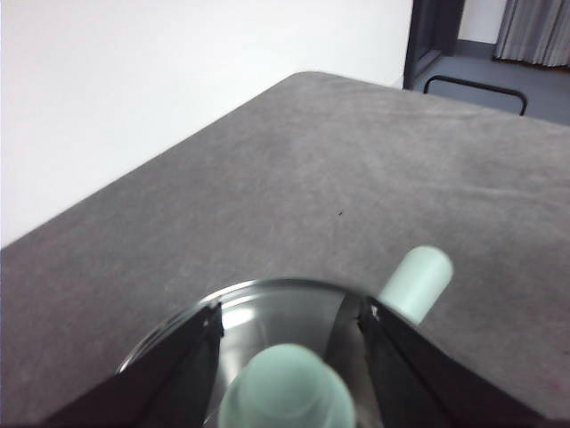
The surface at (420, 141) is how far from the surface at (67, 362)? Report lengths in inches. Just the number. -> 20.5
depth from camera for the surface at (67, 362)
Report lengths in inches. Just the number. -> 13.5
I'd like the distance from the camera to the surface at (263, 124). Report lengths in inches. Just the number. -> 25.7
